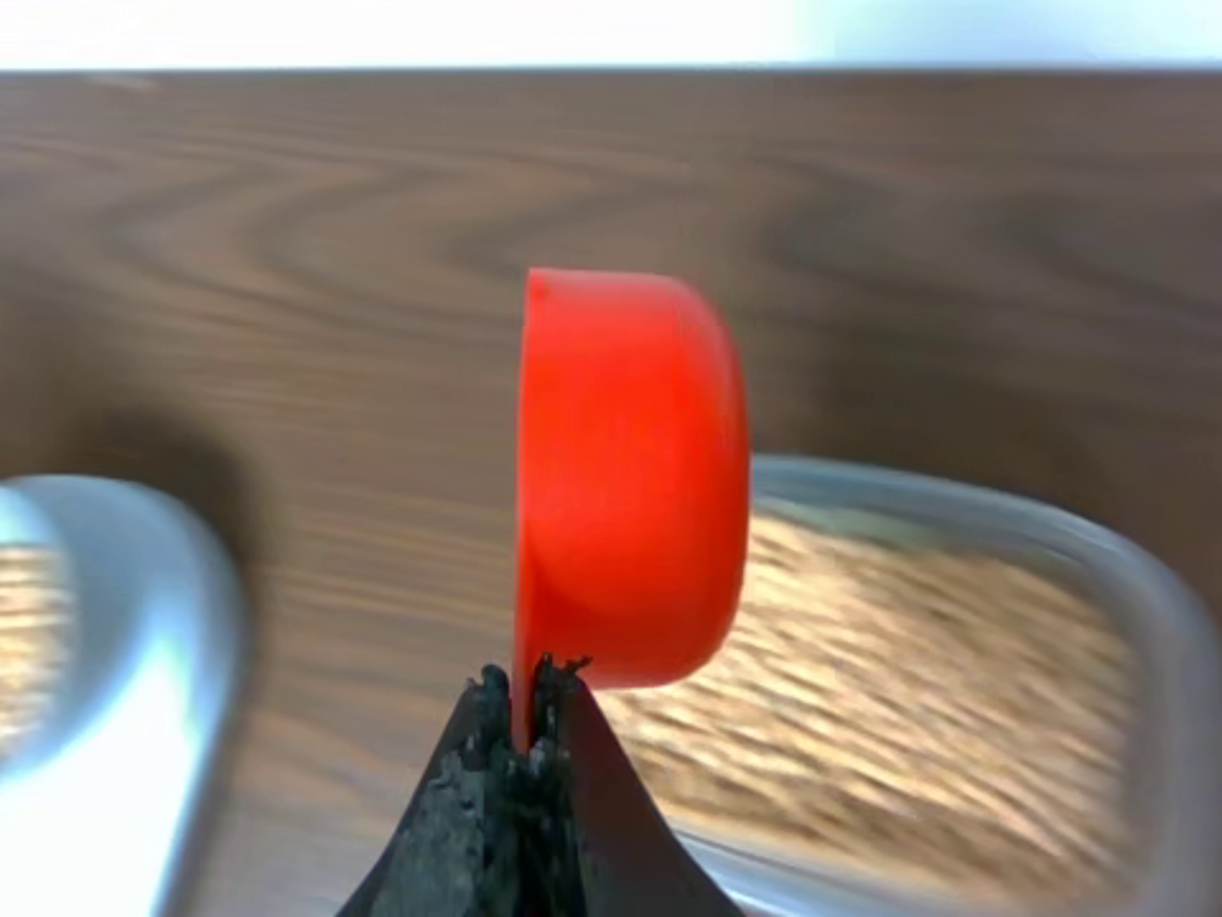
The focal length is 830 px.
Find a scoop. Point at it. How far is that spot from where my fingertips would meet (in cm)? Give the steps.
Where the fingertips would meet: at (499, 757), depth ≈ 9.5 cm
Scoop: at (637, 454), depth ≈ 9.4 cm
Forward = object depth − fingertip depth = 9.4 − 9.5 = -0.1 cm
Right of the fingertips ≈ 1.6 cm
Down from the fingertips ≈ -3.5 cm
Straight-line distance = √(forward² + right² + down²) = √((-0.1)² + 1.6² + (-3.5)²) = 3.8 cm
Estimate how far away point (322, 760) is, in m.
0.312
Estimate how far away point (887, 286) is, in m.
0.329
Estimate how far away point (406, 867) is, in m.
0.060
